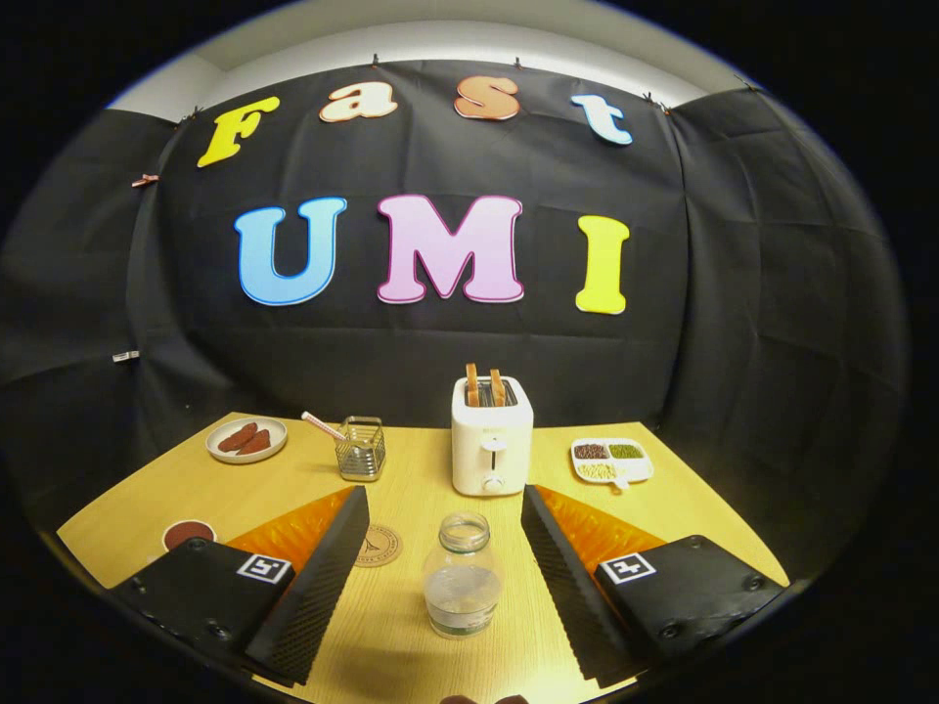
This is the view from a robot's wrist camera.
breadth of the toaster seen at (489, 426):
11 cm
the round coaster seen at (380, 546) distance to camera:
34 cm
